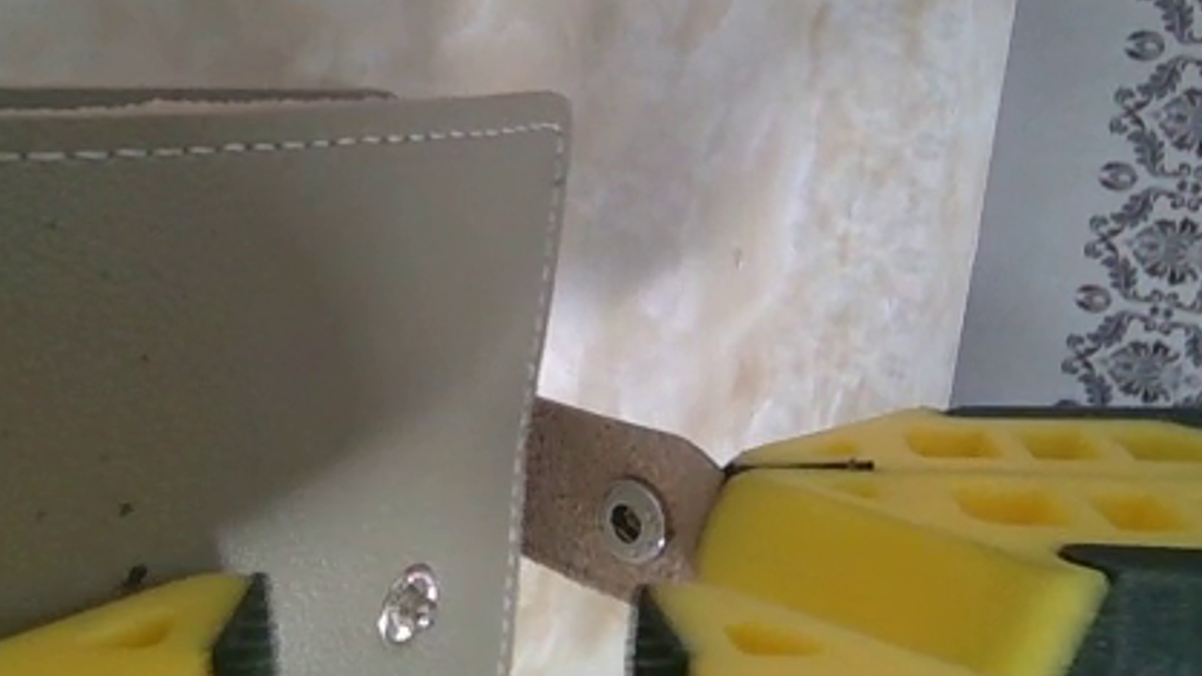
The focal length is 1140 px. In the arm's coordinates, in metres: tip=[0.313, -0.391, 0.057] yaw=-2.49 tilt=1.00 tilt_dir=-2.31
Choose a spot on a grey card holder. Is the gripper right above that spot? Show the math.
Grey card holder: pixel (179, 332)
Where the gripper would land: (295, 564)
Offset right in the picture ≈ -0.010 m
Offset up in the picture ≈ 0.025 m
Picture right, in the arm's axes = (cos(yaw), sin(yaw)) = (cos(-2.49), sin(-2.49)) = (-0.795, -0.606)
Picture up, in the arm's axes = (-sin(yaw), cos(yaw)) = (0.606, -0.795)
Move = offset right * picture right + offset up * picture up = -0.010 * (-0.795, -0.606) + 0.025 * (0.606, -0.795) = (0.023, -0.014) m
Target = tip + move = (0.313, -0.391) + (0.023, -0.014) = (0.336, -0.405) m
Distance to move = sqrt(0.023^2 + (-0.014)^2) = 0.027 m
Lined up (within 0.02 m)? 0.027 >= 0.02, so no
